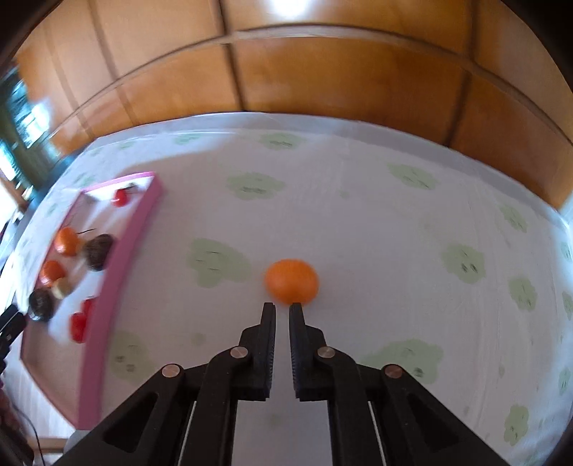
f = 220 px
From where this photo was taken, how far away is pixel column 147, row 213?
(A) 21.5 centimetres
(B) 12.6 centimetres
(A)
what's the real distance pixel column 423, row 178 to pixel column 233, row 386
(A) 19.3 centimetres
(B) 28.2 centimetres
(B)
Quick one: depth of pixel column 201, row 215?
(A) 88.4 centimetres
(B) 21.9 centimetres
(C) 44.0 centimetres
(B)
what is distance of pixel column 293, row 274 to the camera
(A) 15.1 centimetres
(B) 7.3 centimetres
(A)
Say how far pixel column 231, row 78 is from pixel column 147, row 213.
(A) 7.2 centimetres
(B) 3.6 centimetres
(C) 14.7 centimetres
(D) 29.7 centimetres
(D)
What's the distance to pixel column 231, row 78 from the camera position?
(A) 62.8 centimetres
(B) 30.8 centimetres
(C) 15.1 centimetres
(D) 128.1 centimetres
(B)
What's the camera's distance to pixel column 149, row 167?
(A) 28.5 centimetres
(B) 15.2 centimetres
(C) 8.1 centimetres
(A)
